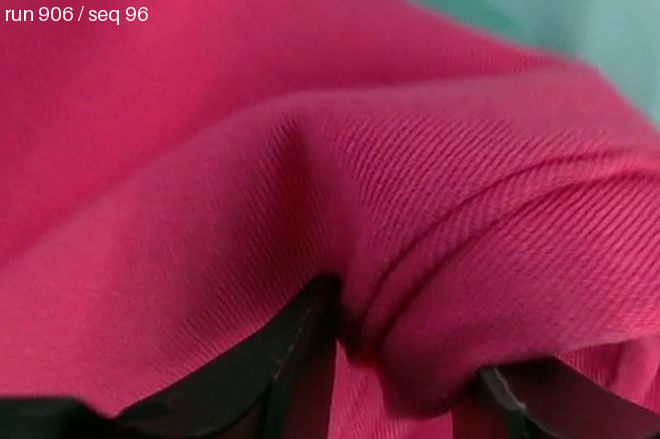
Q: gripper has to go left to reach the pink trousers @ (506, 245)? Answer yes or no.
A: No.
